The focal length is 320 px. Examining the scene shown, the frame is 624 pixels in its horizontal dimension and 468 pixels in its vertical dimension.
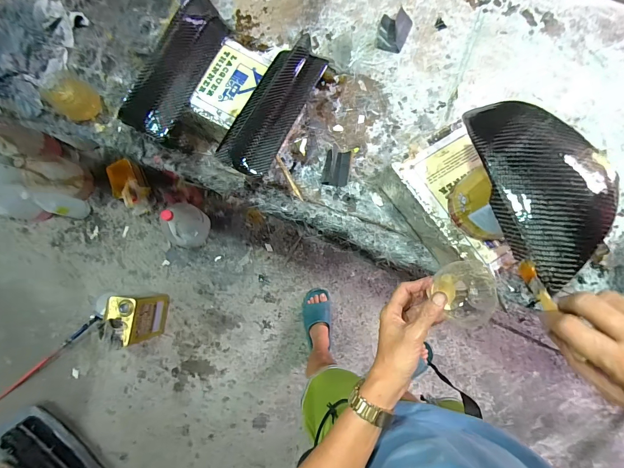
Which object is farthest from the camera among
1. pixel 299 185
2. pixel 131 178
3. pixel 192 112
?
pixel 131 178

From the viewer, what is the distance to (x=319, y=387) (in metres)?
0.743

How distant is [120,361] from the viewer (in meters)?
1.266

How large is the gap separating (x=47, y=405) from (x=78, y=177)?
877mm

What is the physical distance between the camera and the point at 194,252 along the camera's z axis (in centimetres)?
132.5

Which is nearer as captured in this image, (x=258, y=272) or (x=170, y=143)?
(x=170, y=143)

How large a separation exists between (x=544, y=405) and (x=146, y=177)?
69.71 inches

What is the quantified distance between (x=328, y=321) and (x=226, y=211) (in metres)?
0.617

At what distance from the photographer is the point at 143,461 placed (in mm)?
1242

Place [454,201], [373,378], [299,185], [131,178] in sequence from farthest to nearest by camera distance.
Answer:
[131,178] > [299,185] > [454,201] > [373,378]

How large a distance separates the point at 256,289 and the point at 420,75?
96.7 cm

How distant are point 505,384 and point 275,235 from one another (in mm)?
1054

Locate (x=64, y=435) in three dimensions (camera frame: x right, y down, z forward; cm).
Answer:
(-95.2, 77.5, 123.7)

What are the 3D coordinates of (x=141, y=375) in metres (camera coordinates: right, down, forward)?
(-0.668, 0.557, 1.262)

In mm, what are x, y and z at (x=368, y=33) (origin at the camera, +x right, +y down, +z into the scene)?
(119, -420, 674)

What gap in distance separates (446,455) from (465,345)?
1059mm

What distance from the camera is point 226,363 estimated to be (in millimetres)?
1270

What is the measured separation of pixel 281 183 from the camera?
0.636 m

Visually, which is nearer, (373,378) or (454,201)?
(373,378)

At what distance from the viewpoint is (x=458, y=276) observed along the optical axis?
42.9 centimetres

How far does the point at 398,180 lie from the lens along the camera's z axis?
53.2cm

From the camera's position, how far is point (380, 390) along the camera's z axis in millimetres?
361

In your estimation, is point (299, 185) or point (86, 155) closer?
point (299, 185)
